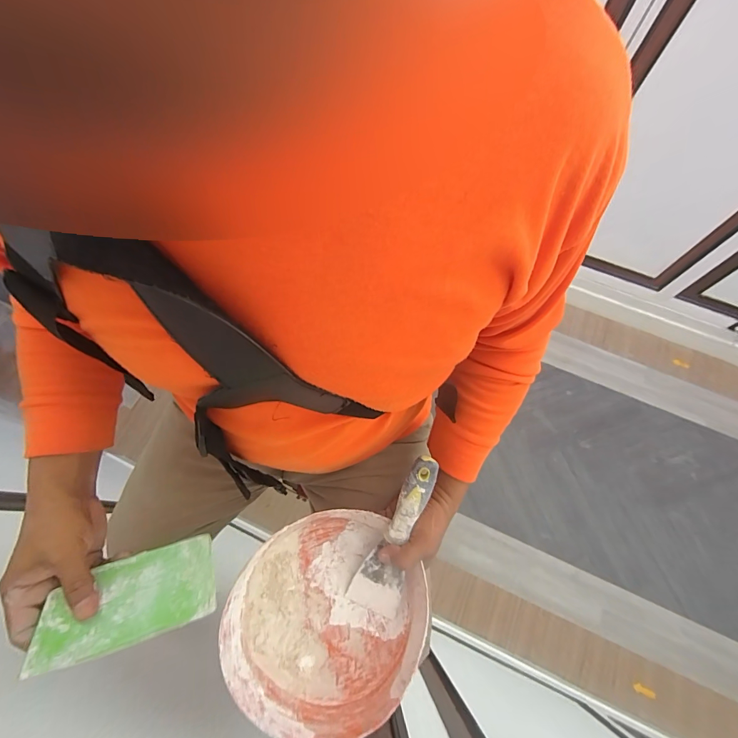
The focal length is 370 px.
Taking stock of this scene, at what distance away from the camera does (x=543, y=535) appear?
7.095ft

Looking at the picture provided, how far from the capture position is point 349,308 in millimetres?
208

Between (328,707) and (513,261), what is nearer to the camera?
(513,261)

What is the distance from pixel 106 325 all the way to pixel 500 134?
0.258 m

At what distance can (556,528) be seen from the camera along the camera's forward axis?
2154 millimetres

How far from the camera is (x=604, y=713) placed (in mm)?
1529

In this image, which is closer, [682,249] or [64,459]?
[64,459]

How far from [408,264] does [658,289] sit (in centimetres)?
275.4

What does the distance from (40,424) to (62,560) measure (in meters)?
0.138

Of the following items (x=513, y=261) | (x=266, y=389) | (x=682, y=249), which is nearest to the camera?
(x=513, y=261)

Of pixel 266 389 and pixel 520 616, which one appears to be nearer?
pixel 266 389

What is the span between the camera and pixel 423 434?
1.781 ft

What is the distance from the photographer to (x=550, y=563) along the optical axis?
218.2 cm

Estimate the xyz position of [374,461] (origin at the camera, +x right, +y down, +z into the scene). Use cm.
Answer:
(0.8, 13.1, 51.6)

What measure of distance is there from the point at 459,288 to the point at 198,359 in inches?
6.94

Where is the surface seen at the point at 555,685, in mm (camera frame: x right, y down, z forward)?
(866, 1482, 1697)

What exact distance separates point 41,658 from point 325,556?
0.875 ft

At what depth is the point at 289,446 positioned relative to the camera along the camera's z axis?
352 millimetres

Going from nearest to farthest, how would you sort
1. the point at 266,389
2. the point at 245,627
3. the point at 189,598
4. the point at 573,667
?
the point at 266,389 → the point at 189,598 → the point at 245,627 → the point at 573,667

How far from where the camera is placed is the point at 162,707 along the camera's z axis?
0.433 metres

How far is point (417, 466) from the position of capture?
1.349 feet

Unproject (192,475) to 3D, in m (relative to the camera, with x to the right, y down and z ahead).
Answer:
(-0.255, 0.155, 0.523)

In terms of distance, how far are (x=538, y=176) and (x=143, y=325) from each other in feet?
0.788
